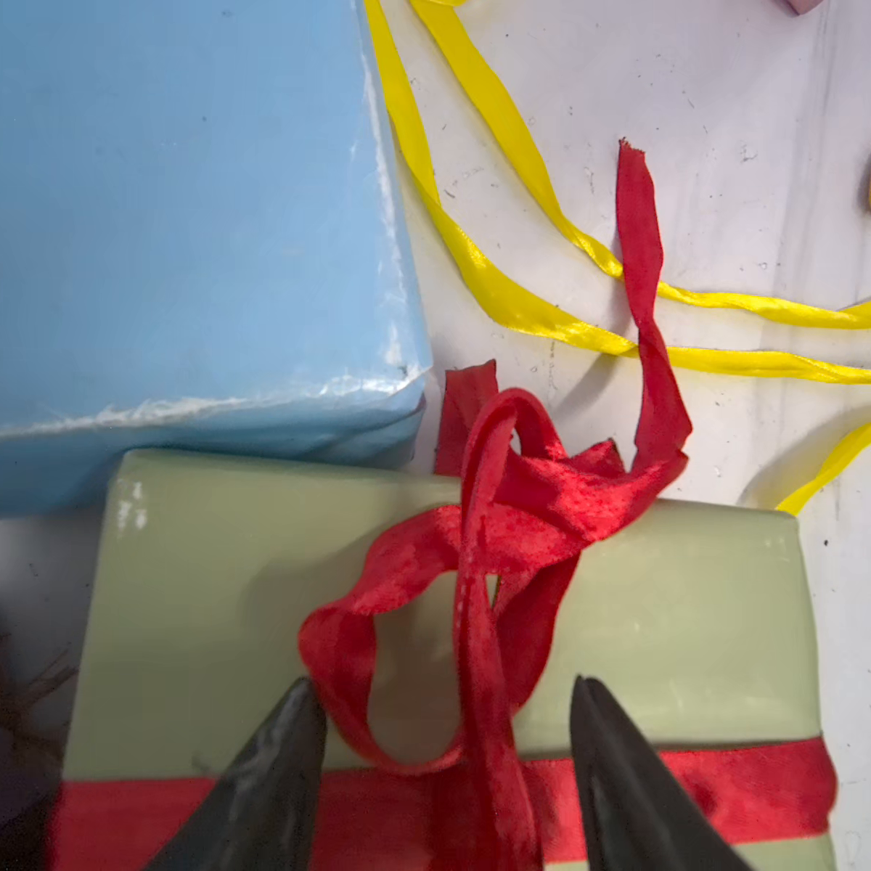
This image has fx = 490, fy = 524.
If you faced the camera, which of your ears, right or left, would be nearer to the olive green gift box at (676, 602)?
Left.
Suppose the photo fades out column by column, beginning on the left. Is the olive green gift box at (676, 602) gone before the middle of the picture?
No.
